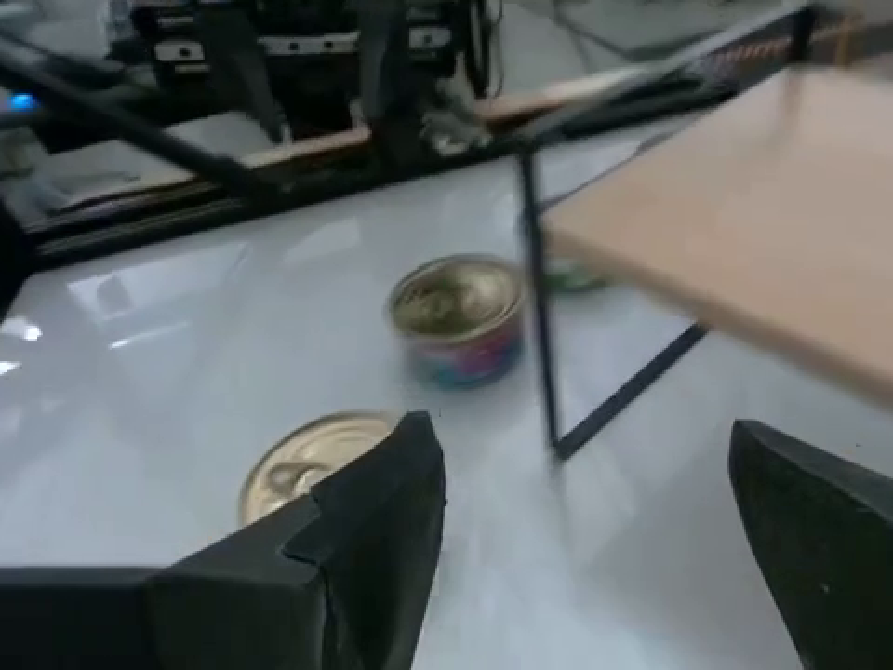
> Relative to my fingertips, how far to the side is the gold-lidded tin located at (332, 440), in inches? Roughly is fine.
left: 4
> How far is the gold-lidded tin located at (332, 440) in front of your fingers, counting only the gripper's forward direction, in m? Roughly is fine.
0.17
